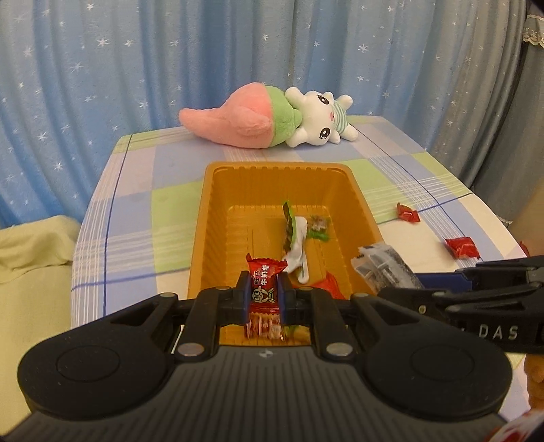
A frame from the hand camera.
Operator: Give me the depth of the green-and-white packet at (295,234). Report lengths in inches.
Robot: 12.5 in
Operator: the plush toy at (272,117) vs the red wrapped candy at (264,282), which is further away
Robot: The plush toy
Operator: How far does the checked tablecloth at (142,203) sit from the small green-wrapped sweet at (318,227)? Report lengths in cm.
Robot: 28.1 cm
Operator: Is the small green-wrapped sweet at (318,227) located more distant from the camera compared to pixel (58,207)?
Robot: No
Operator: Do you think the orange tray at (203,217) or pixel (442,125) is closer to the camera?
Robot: The orange tray at (203,217)
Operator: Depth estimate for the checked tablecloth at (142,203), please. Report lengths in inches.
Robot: 15.2 in
